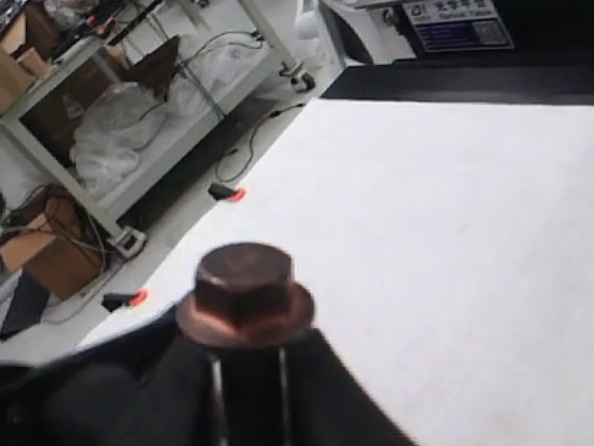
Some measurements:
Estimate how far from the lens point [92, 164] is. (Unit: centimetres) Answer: 220.9cm
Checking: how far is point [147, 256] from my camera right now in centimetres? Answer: 208.1cm
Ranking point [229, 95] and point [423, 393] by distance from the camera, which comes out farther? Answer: point [229, 95]
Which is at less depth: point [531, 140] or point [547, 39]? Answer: point [531, 140]
